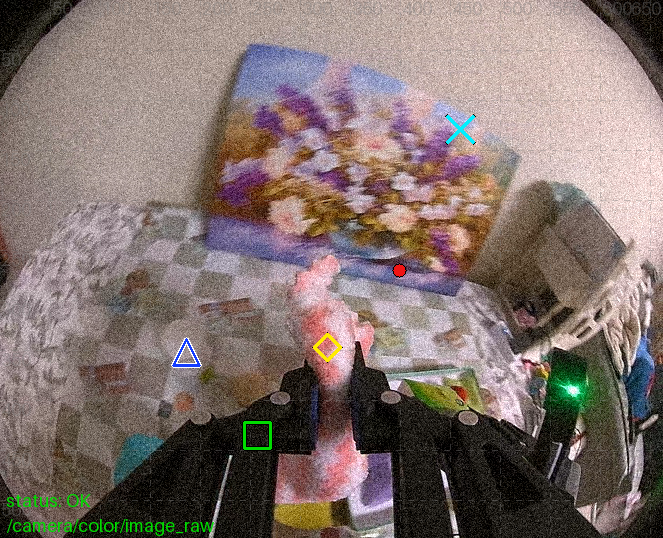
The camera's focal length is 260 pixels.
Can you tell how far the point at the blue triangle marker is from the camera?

Around 23.0 centimetres

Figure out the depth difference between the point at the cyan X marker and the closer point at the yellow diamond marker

Around 28.0 centimetres

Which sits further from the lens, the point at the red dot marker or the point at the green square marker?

The point at the red dot marker

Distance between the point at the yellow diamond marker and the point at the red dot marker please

Around 46.7 centimetres

